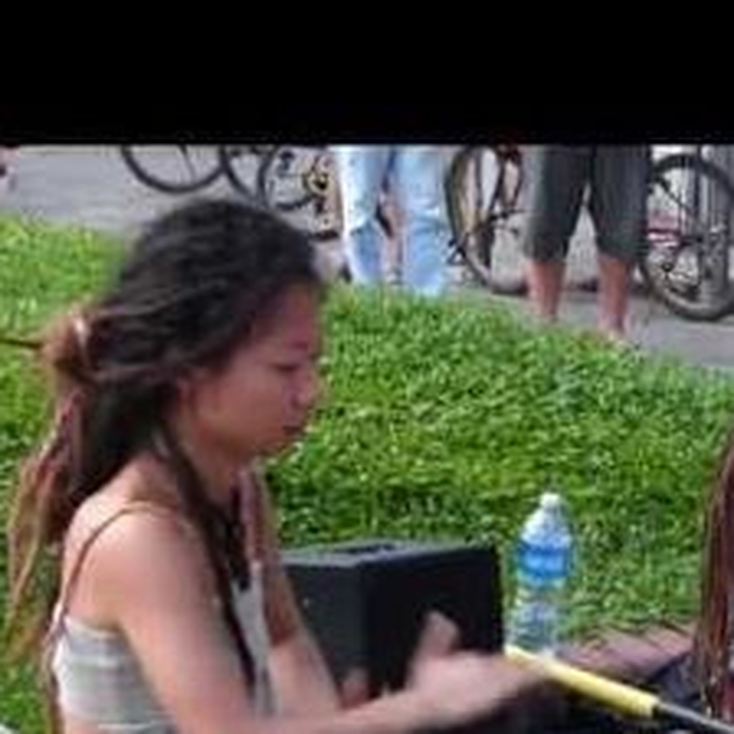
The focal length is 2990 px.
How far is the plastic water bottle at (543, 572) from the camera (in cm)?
614.8
